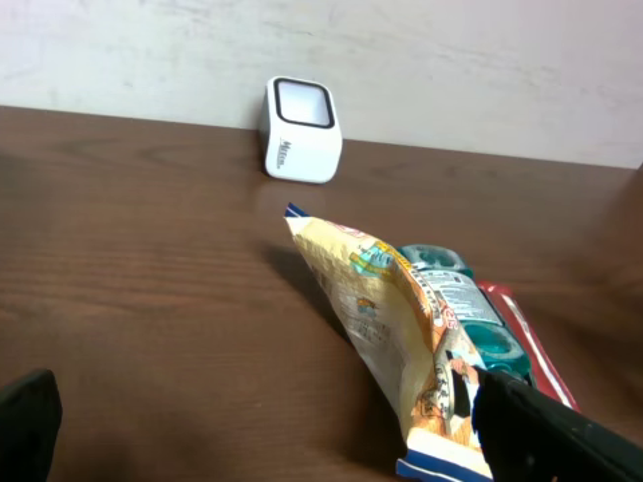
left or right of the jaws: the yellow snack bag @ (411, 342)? right
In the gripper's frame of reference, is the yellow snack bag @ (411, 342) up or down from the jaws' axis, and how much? 8.3 cm down
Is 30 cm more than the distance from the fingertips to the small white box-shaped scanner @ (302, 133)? nope
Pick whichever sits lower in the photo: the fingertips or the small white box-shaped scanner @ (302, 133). the fingertips
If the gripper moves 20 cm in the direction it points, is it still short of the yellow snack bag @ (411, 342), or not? nope
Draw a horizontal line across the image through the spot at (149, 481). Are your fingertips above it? yep
